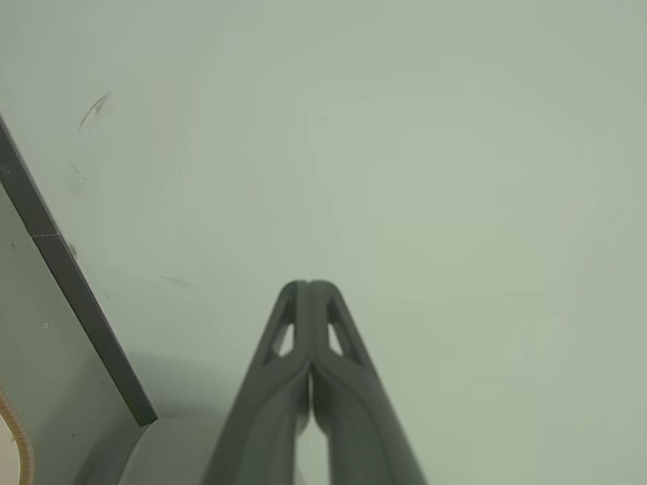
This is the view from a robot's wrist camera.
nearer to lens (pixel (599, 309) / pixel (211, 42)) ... pixel (211, 42)
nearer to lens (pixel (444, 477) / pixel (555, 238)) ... pixel (555, 238)
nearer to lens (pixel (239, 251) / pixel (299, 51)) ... pixel (299, 51)
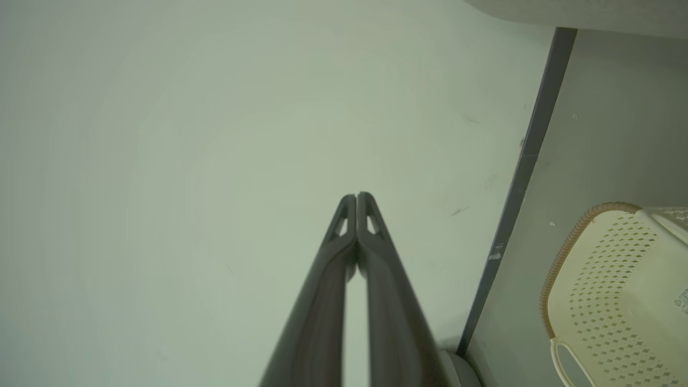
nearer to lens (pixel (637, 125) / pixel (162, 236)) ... pixel (637, 125)
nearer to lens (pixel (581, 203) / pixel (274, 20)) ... pixel (274, 20)
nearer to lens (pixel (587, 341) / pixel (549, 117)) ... pixel (587, 341)
